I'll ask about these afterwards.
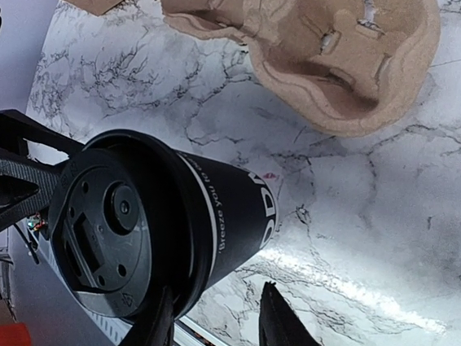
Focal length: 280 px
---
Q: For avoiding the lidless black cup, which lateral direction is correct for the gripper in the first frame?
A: right
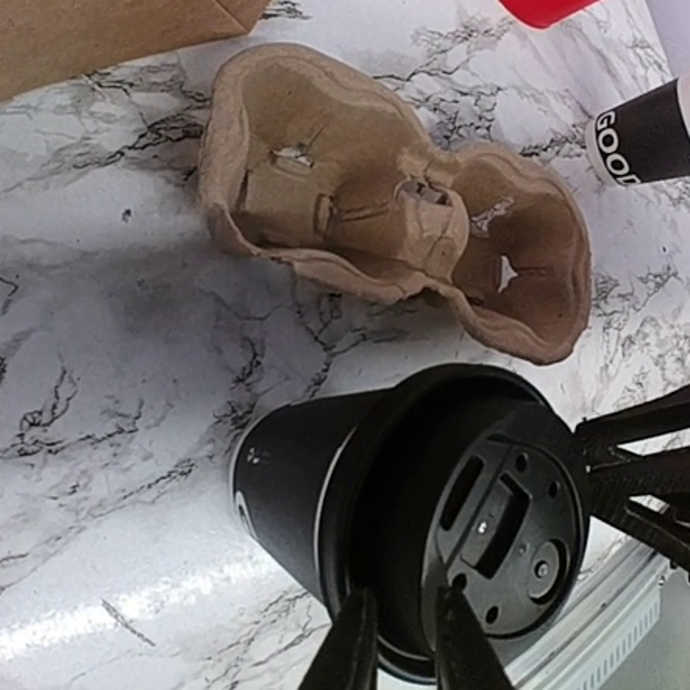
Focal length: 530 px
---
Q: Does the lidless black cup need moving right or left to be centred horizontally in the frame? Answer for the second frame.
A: left
